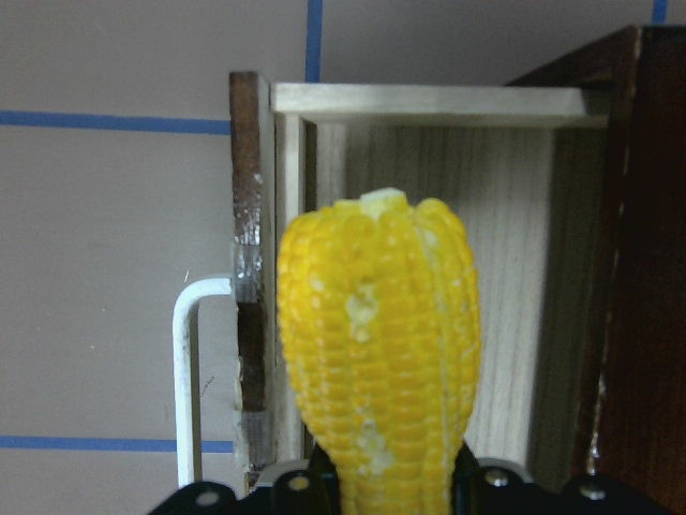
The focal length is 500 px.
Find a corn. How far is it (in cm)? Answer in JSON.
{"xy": [377, 299], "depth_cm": 11.1}
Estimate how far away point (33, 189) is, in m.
0.36
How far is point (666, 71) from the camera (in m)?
0.16
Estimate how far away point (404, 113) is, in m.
0.19
